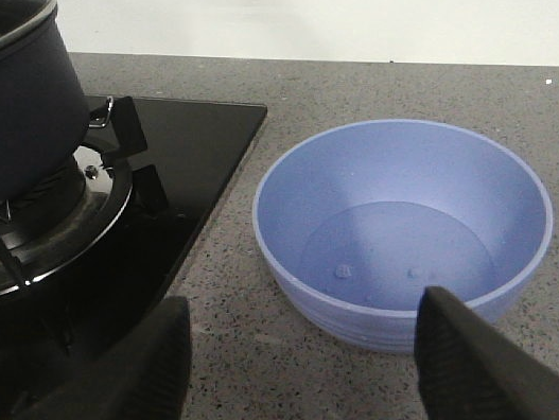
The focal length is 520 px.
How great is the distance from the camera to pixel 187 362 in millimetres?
110

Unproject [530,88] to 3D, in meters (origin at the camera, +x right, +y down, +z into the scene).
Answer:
(0.228, -0.110, 0.458)

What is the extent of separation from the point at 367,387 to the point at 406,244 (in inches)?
3.66

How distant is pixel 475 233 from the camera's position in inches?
12.22

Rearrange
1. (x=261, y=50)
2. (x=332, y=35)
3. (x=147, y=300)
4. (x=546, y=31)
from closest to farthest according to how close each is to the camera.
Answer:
(x=147, y=300), (x=546, y=31), (x=332, y=35), (x=261, y=50)

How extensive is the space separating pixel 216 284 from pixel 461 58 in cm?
34.1

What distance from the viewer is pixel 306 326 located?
0.299 meters

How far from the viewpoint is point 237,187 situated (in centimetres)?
40.5

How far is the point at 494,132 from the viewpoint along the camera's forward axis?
41.8 centimetres

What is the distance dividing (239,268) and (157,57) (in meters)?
0.347

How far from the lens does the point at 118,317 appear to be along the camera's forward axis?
0.315m

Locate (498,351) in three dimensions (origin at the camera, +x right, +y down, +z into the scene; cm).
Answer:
(3.5, 2.3, 8.4)

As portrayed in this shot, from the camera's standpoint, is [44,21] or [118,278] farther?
[118,278]

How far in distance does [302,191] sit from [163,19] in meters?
0.344

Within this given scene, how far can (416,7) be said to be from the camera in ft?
1.576

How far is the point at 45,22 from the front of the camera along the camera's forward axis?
0.303 meters

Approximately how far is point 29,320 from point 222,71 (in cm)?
32.5

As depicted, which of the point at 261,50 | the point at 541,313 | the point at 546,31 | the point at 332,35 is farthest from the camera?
the point at 261,50

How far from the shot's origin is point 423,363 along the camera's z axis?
110mm

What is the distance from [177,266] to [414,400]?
167mm

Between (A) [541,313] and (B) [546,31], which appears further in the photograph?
(B) [546,31]

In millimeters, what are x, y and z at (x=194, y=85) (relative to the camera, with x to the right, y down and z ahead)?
(-87, -128, 534)

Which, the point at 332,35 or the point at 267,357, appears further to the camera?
the point at 332,35
